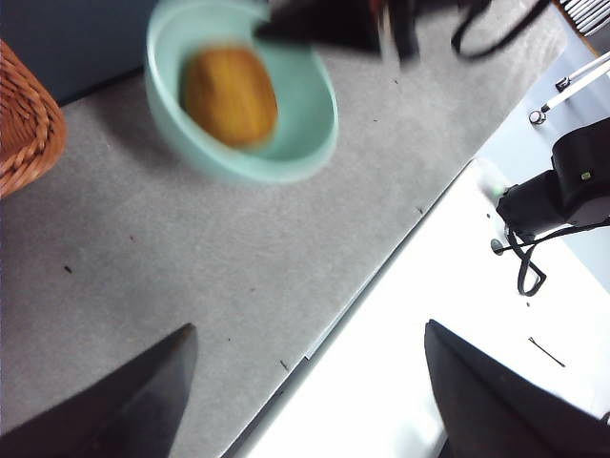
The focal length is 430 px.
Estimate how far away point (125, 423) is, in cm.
8.4
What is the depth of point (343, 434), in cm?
32.2
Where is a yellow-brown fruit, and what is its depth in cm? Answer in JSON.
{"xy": [230, 95], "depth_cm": 29.8}
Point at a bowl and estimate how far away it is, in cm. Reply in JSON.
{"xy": [315, 134], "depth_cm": 33.2}
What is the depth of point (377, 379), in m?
0.352
